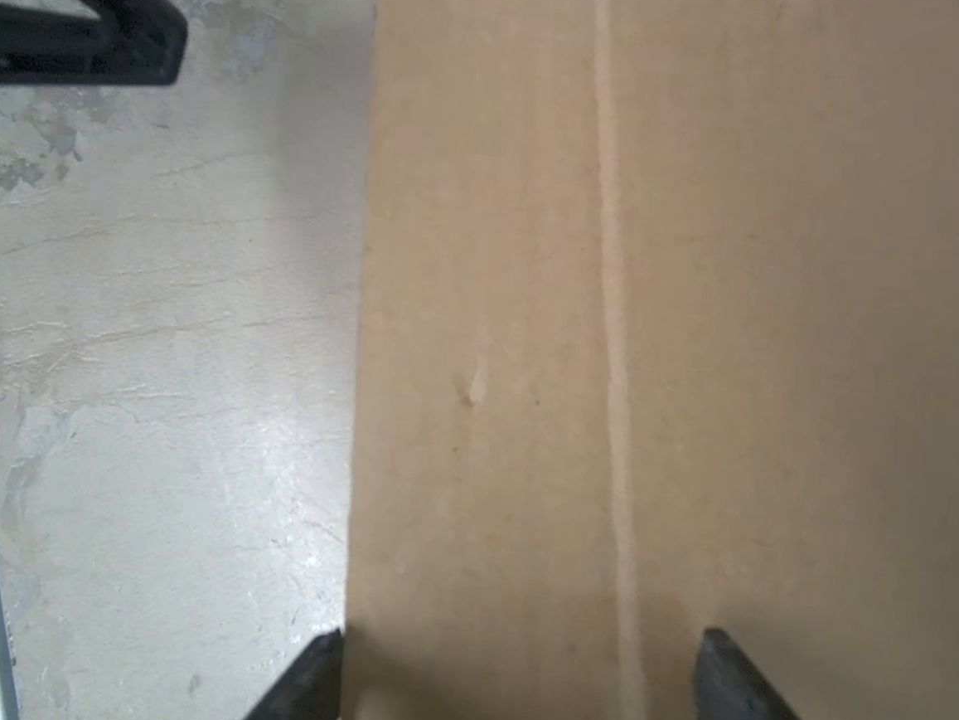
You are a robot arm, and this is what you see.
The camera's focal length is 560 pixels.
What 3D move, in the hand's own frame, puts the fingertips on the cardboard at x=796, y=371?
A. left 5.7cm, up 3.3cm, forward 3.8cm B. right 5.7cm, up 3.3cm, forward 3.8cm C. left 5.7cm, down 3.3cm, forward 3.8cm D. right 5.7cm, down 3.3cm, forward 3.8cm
B
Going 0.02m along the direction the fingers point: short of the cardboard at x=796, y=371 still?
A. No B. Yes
B
